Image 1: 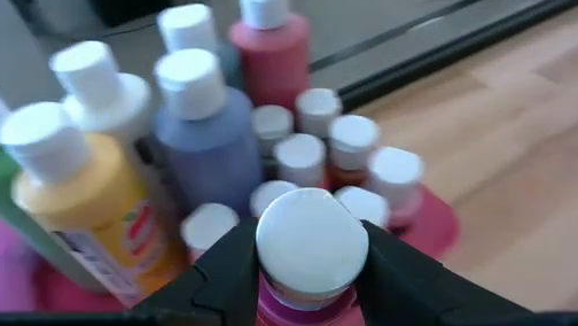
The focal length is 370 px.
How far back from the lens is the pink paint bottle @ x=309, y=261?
Approximately 0.085 metres

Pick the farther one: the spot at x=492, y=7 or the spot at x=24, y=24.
The spot at x=24, y=24

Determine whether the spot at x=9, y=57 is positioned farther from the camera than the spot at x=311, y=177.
Yep

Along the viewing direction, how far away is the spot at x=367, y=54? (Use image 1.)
Approximately 1.921 metres

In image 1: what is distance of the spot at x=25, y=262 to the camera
Approximately 0.259 metres

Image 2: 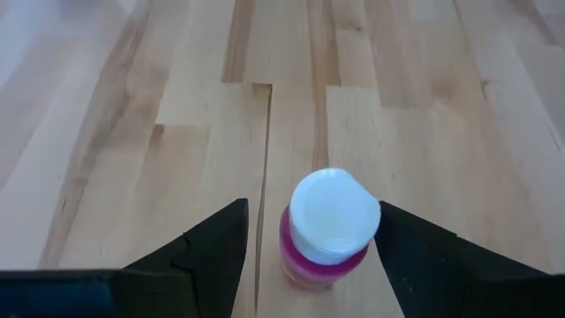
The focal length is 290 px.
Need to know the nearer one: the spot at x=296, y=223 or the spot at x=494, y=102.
The spot at x=296, y=223

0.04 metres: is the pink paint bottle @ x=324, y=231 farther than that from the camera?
Yep

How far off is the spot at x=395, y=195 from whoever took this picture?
Approximately 0.192 metres

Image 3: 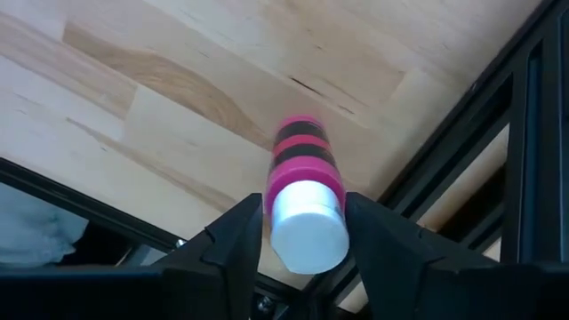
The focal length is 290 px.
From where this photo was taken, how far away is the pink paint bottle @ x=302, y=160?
Approximately 0.111 metres

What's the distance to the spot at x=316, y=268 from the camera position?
Approximately 0.098 metres

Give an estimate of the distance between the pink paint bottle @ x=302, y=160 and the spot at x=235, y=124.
Approximately 0.084 metres

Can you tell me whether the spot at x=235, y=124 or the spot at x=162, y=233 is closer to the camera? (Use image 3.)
The spot at x=235, y=124

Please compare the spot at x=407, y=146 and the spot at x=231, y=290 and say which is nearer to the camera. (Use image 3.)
The spot at x=231, y=290

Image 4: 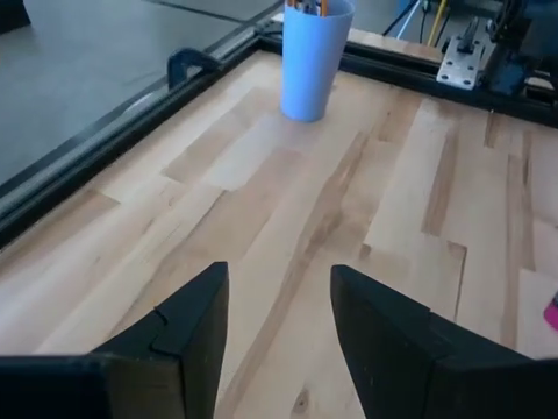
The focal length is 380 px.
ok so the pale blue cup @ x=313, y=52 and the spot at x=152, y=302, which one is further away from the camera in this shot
The pale blue cup @ x=313, y=52

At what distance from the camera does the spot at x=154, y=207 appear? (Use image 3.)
Approximately 0.214 metres

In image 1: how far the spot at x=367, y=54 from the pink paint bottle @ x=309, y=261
Approximately 1.963 metres

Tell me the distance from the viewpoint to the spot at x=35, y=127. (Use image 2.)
Approximately 0.213 metres

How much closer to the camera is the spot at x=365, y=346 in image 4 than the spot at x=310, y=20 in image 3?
0.072 metres

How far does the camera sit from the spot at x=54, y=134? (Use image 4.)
Approximately 1.765 metres

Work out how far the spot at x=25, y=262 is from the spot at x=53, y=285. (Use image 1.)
Approximately 0.027 metres

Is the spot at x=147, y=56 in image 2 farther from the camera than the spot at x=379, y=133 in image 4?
Nope

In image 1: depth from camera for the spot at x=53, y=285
Approximately 0.270 metres

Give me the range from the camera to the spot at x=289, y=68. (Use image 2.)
Approximately 0.246 metres

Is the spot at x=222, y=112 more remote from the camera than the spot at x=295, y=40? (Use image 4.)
Yep

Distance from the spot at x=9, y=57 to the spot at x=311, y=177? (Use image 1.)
Approximately 2.692 metres

